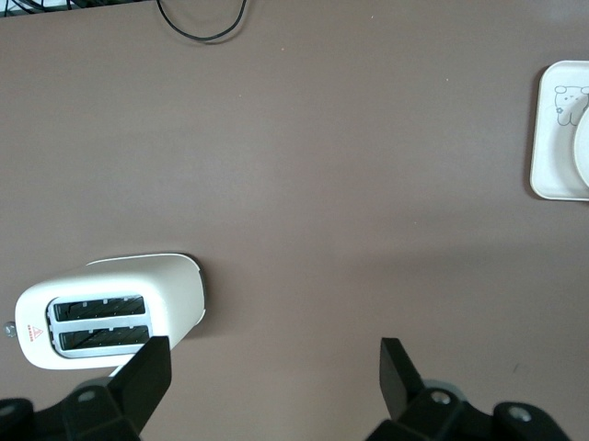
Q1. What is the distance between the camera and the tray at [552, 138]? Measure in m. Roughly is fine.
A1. Along the camera's viewing axis, the tray at [552, 138] is 0.58 m out.

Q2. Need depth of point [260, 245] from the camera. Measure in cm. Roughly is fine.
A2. Point [260, 245] lies at roughly 62 cm from the camera.

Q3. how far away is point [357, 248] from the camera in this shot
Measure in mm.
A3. From the lens, point [357, 248] is about 616 mm away.

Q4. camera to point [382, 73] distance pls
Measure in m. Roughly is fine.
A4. The camera sees point [382, 73] at a depth of 0.59 m.

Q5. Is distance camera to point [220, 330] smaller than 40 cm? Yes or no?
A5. No.

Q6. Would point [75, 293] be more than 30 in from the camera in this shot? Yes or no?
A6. No.

